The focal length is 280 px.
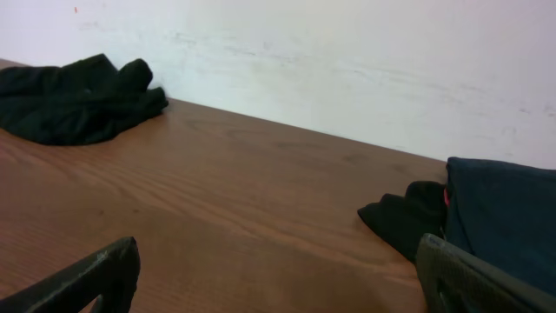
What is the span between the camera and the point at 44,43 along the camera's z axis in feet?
2.44

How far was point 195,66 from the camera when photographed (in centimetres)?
63.9

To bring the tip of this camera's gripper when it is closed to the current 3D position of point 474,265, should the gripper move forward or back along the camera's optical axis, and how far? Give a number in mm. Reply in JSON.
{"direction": "back", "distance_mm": 24}

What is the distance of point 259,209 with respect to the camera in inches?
14.92

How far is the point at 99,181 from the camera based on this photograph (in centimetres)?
38.8

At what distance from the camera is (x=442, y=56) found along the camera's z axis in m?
0.49

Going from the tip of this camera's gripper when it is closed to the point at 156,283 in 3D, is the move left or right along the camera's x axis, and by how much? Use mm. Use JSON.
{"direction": "left", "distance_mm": 114}

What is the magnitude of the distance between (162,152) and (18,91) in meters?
0.32

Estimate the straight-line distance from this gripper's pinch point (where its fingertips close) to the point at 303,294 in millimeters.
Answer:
213

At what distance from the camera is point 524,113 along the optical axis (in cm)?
50.1

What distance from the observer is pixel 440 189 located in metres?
0.45

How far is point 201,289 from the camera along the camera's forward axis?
0.885 feet

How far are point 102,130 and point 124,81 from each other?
0.474 ft

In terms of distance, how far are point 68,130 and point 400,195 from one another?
0.54m

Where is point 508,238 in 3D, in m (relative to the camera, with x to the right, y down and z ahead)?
(0.285, 0.102, 0.341)

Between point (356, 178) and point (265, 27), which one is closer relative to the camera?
point (356, 178)

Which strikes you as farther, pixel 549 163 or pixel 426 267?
pixel 549 163

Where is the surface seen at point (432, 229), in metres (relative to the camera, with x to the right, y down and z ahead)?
(0.205, 0.098, 0.366)

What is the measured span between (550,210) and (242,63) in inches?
22.32

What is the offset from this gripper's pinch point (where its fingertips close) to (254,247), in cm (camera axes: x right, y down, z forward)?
(-2.3, 7.1, 22.8)

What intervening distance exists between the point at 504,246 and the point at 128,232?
440mm

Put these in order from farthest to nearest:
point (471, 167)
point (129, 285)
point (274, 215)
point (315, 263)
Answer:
1. point (471, 167)
2. point (274, 215)
3. point (315, 263)
4. point (129, 285)

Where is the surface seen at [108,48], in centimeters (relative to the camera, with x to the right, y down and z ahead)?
(-41.3, -26.4, 69.0)

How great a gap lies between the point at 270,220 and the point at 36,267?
0.24 metres

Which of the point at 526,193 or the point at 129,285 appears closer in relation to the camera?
the point at 129,285

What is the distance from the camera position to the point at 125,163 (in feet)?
1.43

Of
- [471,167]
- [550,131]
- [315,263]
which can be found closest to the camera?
[315,263]
